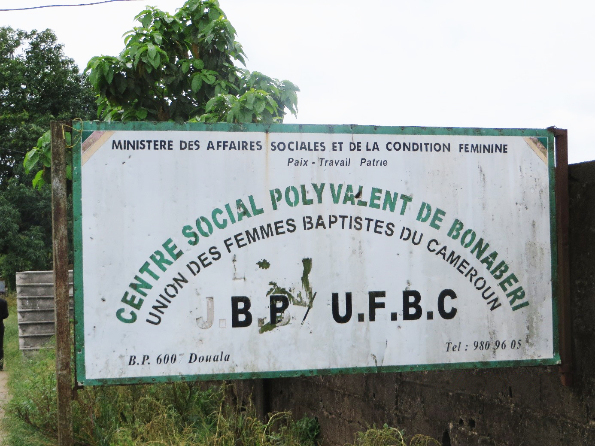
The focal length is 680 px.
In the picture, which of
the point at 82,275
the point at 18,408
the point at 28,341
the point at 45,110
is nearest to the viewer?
the point at 82,275

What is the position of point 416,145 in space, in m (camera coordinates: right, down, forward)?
(0.59, -0.39, 3.37)

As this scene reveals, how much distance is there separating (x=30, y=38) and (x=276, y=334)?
30.2m

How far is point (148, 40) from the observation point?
6.56m

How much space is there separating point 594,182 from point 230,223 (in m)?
1.79

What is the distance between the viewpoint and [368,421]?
4984 mm

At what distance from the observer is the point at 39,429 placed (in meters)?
5.41

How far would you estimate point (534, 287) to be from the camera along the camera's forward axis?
11.2ft

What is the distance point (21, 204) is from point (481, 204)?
90.0ft

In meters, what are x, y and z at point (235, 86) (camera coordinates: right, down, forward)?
(-0.63, -1.37, 6.80)

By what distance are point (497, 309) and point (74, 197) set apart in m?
2.12

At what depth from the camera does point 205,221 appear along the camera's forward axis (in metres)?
3.20

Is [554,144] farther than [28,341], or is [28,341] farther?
[28,341]

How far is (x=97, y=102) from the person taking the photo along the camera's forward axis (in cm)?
729

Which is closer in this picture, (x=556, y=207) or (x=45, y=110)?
(x=556, y=207)

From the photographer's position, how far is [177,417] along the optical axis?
6.27 m

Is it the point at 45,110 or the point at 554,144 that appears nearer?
the point at 554,144

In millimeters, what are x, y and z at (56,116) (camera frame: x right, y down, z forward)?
(-10433, -4619, 29188)

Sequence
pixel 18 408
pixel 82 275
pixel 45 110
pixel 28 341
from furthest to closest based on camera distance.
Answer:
1. pixel 45 110
2. pixel 28 341
3. pixel 18 408
4. pixel 82 275

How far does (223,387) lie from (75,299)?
160 inches

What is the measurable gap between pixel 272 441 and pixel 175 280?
3.02 metres

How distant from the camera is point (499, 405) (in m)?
3.77

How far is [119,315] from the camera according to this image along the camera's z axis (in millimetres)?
3119
